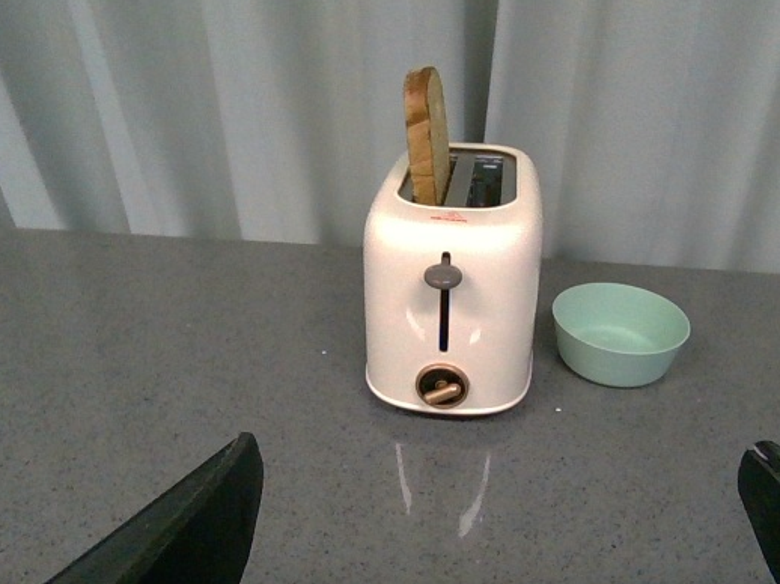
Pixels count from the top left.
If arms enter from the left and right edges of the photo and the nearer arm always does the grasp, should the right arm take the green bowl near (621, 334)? yes
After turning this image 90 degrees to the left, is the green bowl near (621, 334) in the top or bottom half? top
